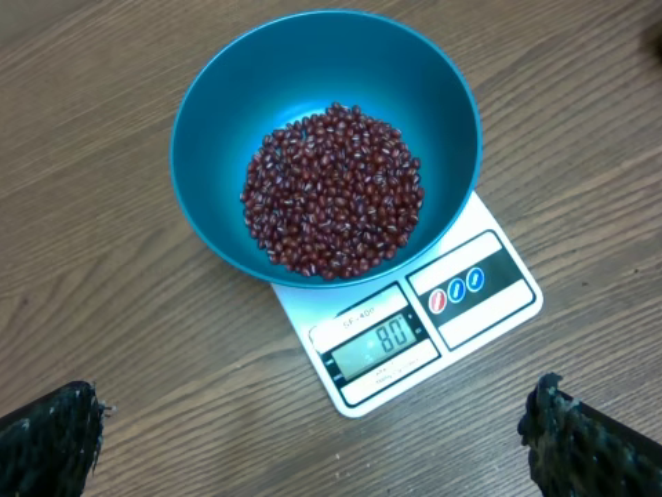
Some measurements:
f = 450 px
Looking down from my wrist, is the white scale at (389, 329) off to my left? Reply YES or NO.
NO
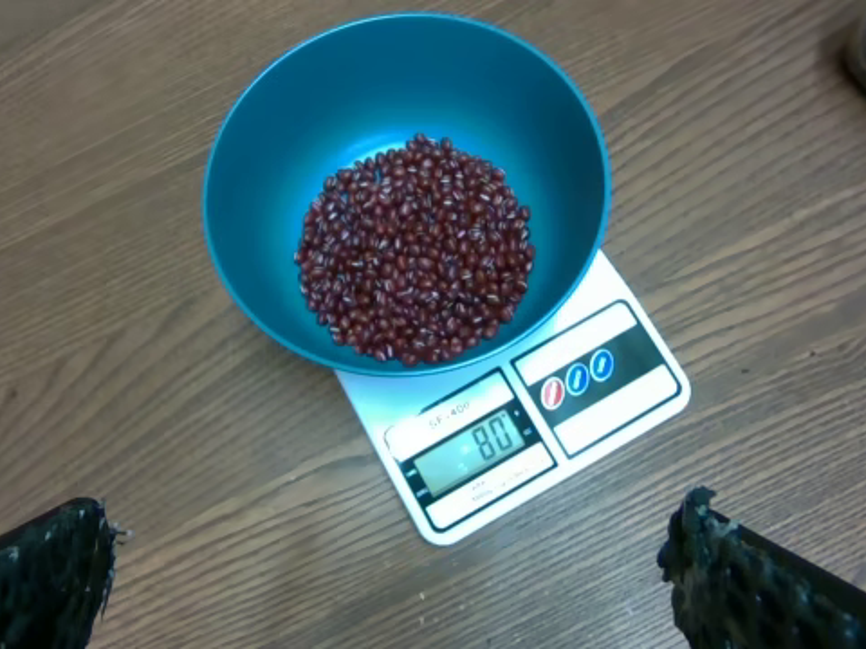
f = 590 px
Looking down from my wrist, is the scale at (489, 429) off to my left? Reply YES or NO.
NO
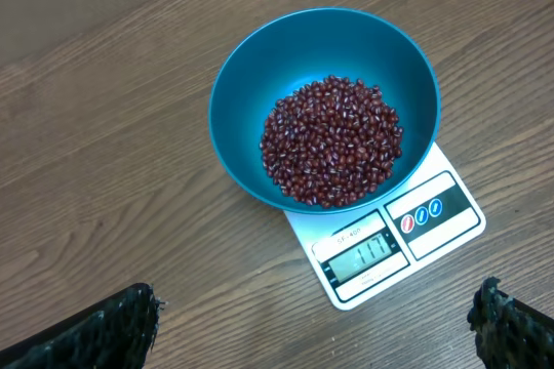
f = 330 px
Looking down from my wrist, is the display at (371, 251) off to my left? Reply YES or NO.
NO
